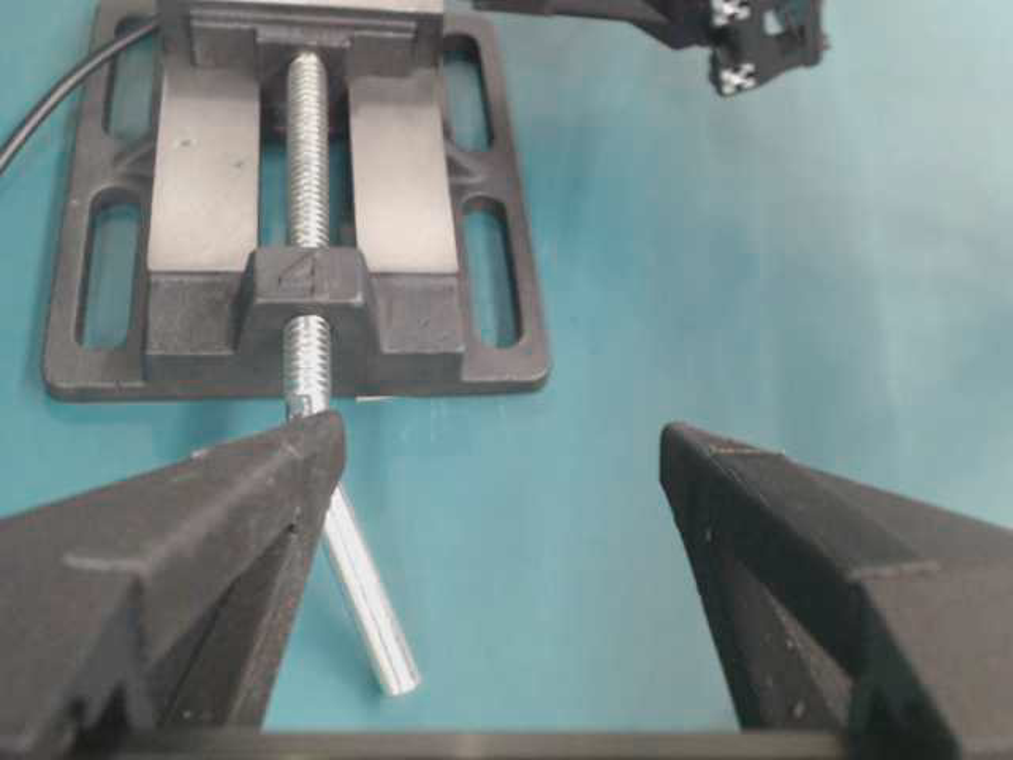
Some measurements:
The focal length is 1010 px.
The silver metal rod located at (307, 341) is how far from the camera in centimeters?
It's 29.0 cm away.
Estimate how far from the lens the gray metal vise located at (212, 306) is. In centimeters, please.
31.2 cm.
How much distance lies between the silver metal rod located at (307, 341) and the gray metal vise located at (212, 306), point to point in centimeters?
approx 4.1 cm
